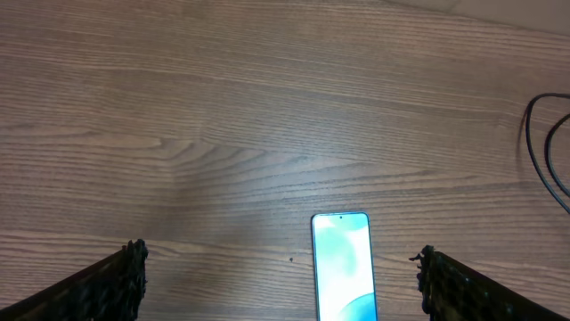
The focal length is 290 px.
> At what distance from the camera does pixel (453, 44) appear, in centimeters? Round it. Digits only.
45
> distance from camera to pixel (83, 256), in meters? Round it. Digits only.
0.33
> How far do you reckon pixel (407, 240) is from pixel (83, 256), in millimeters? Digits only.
401
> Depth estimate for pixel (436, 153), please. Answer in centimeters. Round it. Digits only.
42
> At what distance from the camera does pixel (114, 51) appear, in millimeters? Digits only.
370
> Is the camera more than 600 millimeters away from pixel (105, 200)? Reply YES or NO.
NO
